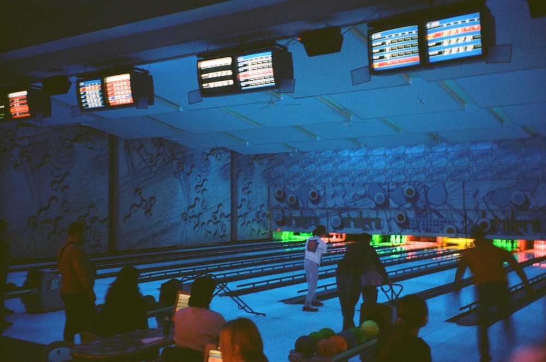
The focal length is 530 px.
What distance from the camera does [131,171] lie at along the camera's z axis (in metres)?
14.9

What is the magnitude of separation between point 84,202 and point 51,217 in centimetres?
102

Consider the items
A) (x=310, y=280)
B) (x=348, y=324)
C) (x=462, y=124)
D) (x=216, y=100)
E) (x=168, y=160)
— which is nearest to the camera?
(x=348, y=324)

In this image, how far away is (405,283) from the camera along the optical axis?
9781 millimetres

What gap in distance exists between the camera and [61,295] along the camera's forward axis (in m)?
4.60

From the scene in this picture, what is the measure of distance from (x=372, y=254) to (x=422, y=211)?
12.4 metres

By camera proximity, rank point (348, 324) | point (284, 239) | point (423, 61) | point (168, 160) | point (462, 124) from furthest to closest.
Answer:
point (284, 239) → point (168, 160) → point (462, 124) → point (348, 324) → point (423, 61)

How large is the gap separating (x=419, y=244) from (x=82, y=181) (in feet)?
36.2

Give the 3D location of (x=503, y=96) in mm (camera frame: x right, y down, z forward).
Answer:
(4092, -1491, 9336)

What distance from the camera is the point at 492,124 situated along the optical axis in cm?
1227

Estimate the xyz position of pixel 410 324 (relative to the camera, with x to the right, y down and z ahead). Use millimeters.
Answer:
(646, 672, 2465)

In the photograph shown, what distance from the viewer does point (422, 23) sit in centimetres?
415

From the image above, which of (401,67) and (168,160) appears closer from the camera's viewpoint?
(401,67)

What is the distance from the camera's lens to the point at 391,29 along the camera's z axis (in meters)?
4.31

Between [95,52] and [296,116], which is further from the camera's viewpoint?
[296,116]

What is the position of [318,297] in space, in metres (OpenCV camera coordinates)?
(0.70, 1.80, 8.10)

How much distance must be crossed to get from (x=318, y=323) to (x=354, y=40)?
3.81 meters

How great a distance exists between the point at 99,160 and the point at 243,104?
218 inches

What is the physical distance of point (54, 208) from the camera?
12836 mm

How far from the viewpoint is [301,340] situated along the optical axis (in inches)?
144

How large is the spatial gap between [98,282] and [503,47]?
7669mm

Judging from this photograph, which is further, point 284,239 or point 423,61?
point 284,239

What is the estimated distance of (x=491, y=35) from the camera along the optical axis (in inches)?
157
